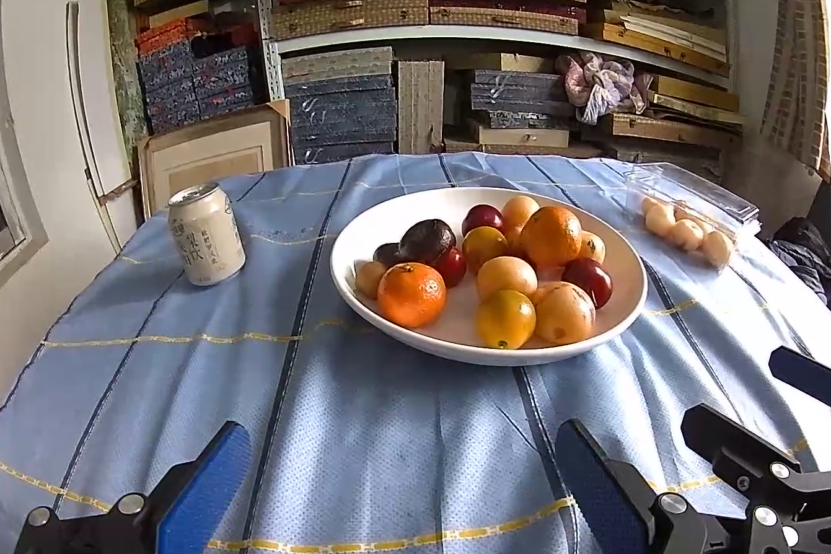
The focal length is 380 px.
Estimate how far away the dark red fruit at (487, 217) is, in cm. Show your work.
Physical span: about 3.4 cm
Edge pixels: (464, 220), (502, 216)
Span in the image = sqrt((502 - 464)^2 + (220 - 216)^2) = 38 px
Distance = focal length * physical span / span in the image = 380 * 3.4 / 38 = 34.0 cm
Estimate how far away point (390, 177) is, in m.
0.55
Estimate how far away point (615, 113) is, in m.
1.05
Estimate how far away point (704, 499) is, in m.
0.14
